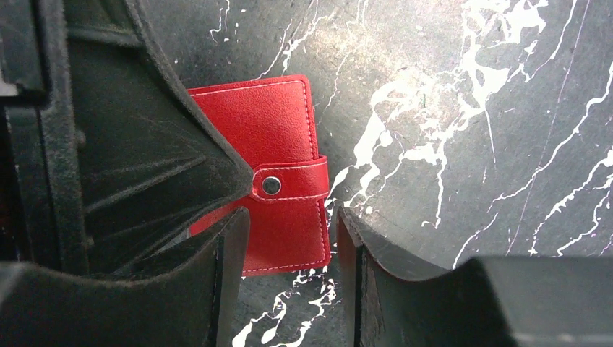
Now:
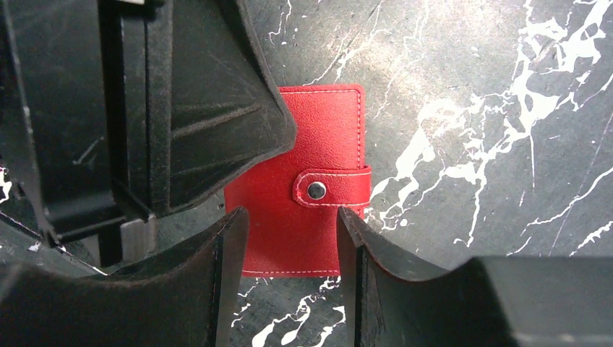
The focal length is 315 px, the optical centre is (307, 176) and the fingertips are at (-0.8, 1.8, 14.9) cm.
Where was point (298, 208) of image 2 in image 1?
[255, 205]
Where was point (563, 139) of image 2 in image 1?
[518, 111]
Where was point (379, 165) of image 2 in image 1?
[337, 155]
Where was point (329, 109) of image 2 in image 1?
[275, 102]
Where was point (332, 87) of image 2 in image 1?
[276, 80]
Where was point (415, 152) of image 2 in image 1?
[372, 137]
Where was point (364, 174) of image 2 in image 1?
[319, 164]
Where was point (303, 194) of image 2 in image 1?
[258, 191]
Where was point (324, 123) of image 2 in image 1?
[272, 116]
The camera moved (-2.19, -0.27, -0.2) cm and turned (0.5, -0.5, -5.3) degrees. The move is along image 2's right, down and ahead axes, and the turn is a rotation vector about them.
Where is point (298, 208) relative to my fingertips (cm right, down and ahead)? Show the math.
In image 1: (255, 205)
Lens distortion: small
With the camera's turn undone = (255, 205) rotated by (-0.5, 0.5, 5.3) degrees = (255, 203)
Parallax in x = 255 - 298 = -43 px
Pixels from centre = 255 - 307 = -52 px
Depth = (focal length * move right - pixels from centre * move ahead) / parallax = (315 * (-2.19) - (-52) * (-0.2)) / (-43) = (-689.85 - 10.4) / (-43) = -700.25 / (-43) = 16.3 cm
Right of the camera = (x - centre x) * depth / focal length = (298 - 307) * 16.3 / 315 = -0.5 cm
Down from the camera = (y - centre y) * depth / focal length = (208 - 176) * 16.3 / 315 = 1.7 cm
Offset = (right, down, depth) - fingertips = (-0.5, 1.7, 16.3) - (-0.8, 1.8, 14.9) = (0.3, -0.1, 1.4) cm
Between the fingers? maybe
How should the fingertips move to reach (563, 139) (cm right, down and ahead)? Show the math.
In image 1: (518, 111)
Lens distortion: small
With the camera's turn undone = (518, 111) rotated by (-0.5, 0.5, 5.3) degrees = (527, 133)
Parallax in x = 527 - 563 = -36 px
Pixels from centre = 527 - 307 = 220 px
Depth = (focal length * move right - pixels from centre * move ahead) / parallax = (315 * (-2.19) - 220 * (-0.2)) / (-36) = (-689.85 - (-44)) / (-36) = -645.85 / (-36) = 17.9 cm
Right of the camera: about 14.8 cm
Down from the camera: about -2.2 cm
Offset = (right, down, depth) - fingertips = (14.8, -2.2, 17.9) - (-0.8, 1.8, 14.9) = (15.6, -4.0, 3.0) cm
Between the fingers? no
